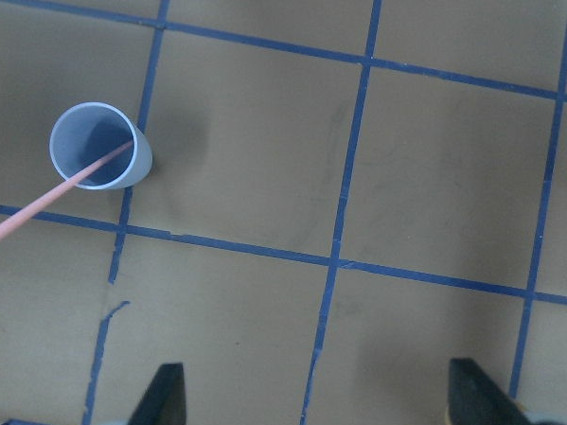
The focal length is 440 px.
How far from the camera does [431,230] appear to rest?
1.696ft

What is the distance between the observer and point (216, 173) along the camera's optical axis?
1.657 feet

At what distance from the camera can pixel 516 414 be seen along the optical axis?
0.11 meters

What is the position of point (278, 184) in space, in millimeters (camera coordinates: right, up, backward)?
(-6, 33, -508)

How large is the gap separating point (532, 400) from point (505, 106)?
35.1 cm

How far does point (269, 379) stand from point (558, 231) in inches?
15.12

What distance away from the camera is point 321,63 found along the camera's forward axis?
0.51 m

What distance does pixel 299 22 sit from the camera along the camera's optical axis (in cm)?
50.9

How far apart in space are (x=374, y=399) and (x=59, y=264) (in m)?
0.39

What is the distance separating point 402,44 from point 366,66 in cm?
5.0

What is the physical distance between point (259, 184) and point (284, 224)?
5.5 centimetres

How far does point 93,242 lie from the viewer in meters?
0.50

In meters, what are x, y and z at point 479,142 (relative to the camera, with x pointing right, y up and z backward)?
(0.231, 0.083, -0.519)

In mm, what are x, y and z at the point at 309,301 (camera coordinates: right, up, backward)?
(30, -103, -510)

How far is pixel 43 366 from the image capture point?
0.49 meters

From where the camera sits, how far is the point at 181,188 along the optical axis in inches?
19.82

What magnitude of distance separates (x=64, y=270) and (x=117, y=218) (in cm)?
8.4

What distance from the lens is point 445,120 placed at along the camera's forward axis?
51.7 centimetres
